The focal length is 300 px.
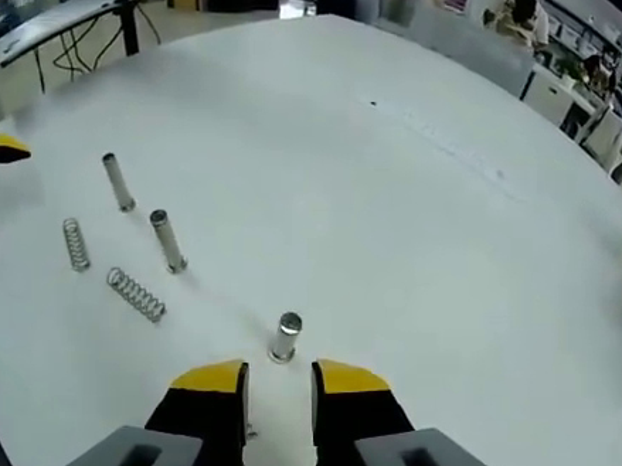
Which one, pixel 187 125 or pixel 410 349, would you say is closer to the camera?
pixel 410 349

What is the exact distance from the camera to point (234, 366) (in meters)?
0.099

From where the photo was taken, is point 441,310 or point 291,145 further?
point 291,145

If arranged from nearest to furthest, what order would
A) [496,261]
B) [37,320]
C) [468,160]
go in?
[37,320]
[496,261]
[468,160]

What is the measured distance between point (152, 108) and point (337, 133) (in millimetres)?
252

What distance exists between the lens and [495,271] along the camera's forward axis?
0.261 meters

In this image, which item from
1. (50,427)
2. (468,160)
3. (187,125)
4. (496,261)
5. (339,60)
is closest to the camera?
(50,427)

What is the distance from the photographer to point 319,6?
12.500ft

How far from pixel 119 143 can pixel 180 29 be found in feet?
13.457

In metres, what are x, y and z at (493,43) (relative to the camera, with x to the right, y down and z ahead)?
(0.639, -0.620, 0.719)

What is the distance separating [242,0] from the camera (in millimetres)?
3804

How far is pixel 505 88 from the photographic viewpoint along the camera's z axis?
0.770m

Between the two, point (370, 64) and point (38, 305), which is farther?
point (370, 64)

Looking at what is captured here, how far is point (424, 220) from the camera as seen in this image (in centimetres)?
28.6

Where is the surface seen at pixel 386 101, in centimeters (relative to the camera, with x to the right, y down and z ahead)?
(12.7, -21.1, 44.6)

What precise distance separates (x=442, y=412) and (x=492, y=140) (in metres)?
0.457

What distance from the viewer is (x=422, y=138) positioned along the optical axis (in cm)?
39.0

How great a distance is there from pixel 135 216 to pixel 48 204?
11.3 cm

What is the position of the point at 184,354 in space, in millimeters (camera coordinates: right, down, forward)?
(-80, 80, 172)

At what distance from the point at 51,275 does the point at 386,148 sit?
14.93 inches

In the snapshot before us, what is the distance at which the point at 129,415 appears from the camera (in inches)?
5.40

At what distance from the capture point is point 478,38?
2.435 ft

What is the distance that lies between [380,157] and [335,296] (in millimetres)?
190
